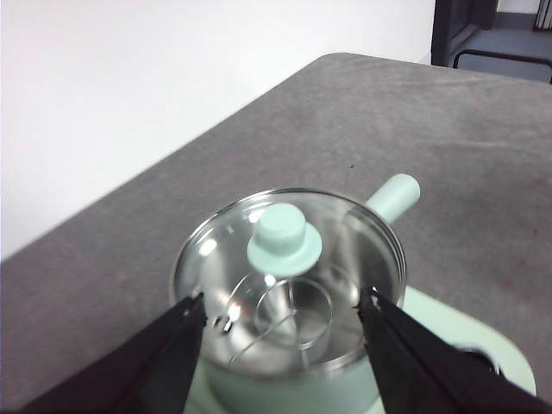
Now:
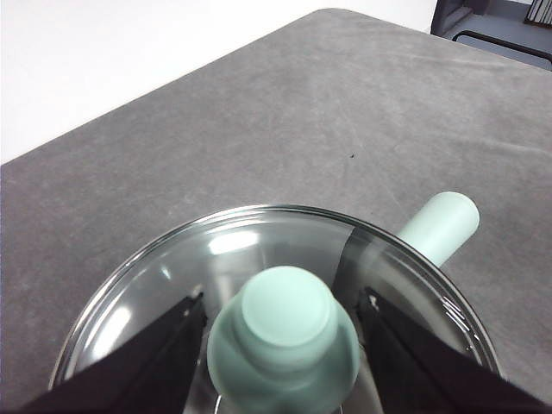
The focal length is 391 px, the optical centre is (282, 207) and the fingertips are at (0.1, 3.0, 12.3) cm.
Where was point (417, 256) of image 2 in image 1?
[371, 212]
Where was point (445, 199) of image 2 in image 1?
[396, 179]
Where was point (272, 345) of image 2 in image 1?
[273, 231]
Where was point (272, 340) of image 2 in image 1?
[272, 228]
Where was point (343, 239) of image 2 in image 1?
[326, 207]
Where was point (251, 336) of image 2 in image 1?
[264, 230]
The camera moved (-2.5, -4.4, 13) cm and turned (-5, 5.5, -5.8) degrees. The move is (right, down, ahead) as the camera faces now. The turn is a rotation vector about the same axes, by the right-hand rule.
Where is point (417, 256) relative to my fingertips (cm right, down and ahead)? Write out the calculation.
Match in image 1: (371, 212)
Lens distortion: small
Corrected for the turn = (371, 212) rotated by (5, -5.5, 5.8) degrees = (333, 185)
Parallax in x = 333 − 417 = -84 px
Pixels from centre = 333 − 282 = 51 px
Depth = (focal length × move right − pixels from centre × move ahead) ÷ parallax = (391 × (-2.5) − 51 × 13) ÷ (-84) = (-977.5 − 663) ÷ (-84) = -1640.5 ÷ (-84) = 19.5 cm
Right of the camera = (x − centre x) × depth ÷ focal length = (417 − 282) × 19.5 ÷ 391 = 6.7 cm
Down from the camera = (y − centre y) × depth ÷ focal length = (256 − 207) × 19.5 ÷ 391 = 2.4 cm
Offset = (right, down, depth) − fingertips = (6.7, 2.4, 19.5) − (0.1, 3.0, 12.3) = (6.6, -0.6, 7.2) cm
Between the fingers? no
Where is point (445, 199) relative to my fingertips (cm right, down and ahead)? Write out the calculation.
Match in image 1: (396, 179)
Lens distortion: small
Corrected for the turn = (396, 179) rotated by (5, -5.5, 5.8) degrees = (361, 155)
Parallax in x = 361 − 445 = -84 px
Pixels from centre = 361 − 282 = 79 px
Depth = (focal length × move right − pixels from centre × move ahead) ÷ parallax = (391 × (-2.5) − 79 × 13) ÷ (-84) = (-977.5 − 1027) ÷ (-84) = -2004.5 ÷ (-84) = 23.9 cm
Right of the camera = (x − centre x) × depth ÷ focal length = (445 − 282) × 23.9 ÷ 391 = 10.0 cm
Down from the camera = (y − centre y) × depth ÷ focal length = (199 − 207) × 23.9 ÷ 391 = -0.5 cm
Offset = (right, down, depth) − fingertips = (10.0, -0.5, 23.9) − (0.1, 3.0, 12.3) = (9.9, -3.5, 11.6) cm
Between the fingers? no
